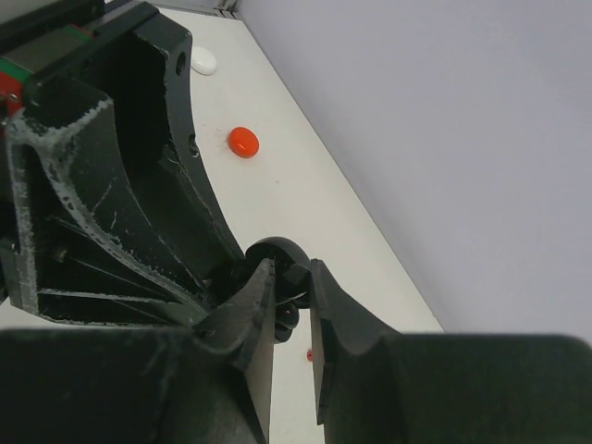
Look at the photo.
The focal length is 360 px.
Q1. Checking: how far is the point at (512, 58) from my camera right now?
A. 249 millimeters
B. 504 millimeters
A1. B

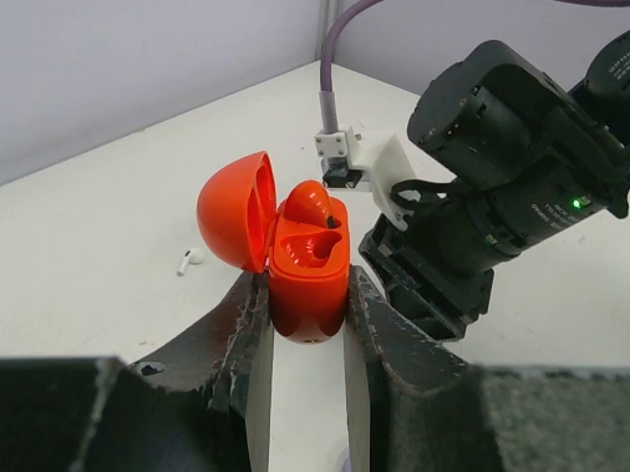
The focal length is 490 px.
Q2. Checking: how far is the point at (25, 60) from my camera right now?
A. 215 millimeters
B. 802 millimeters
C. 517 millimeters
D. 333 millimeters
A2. C

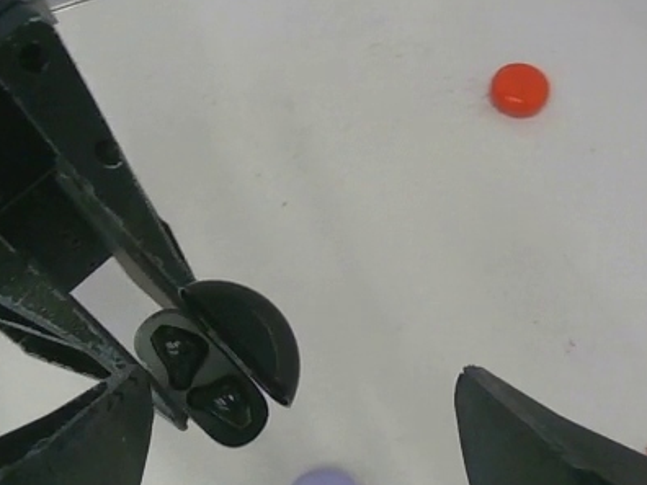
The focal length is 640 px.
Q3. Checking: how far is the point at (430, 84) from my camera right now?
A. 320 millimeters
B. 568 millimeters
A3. B

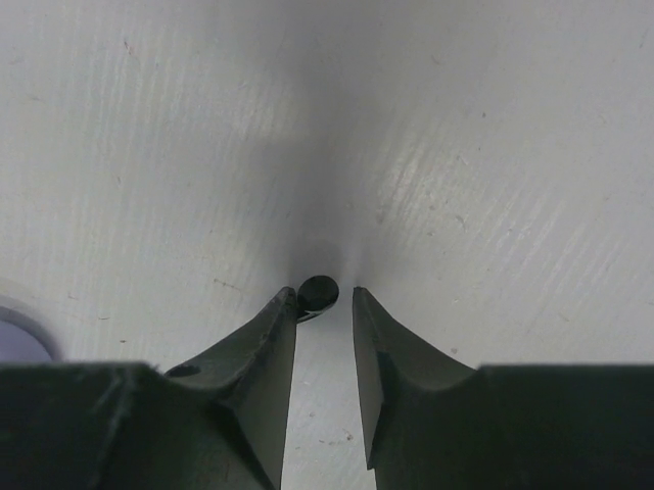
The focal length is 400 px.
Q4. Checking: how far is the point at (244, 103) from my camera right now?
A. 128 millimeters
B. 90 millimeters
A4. A

